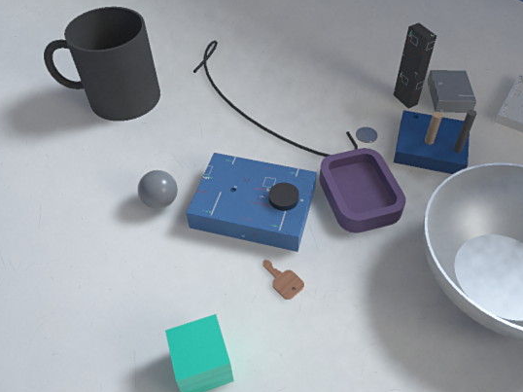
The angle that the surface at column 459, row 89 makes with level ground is 0 deg.
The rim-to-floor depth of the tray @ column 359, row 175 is 13 mm.
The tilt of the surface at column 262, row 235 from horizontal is 90 deg.
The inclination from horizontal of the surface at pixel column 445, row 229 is 45 deg.
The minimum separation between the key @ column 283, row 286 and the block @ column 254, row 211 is 18 mm.
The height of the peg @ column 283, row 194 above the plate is 8 mm.
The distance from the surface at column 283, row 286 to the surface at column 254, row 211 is 77 mm.
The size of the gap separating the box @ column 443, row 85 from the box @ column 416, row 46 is 19 mm.
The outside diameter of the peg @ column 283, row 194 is 30 mm.
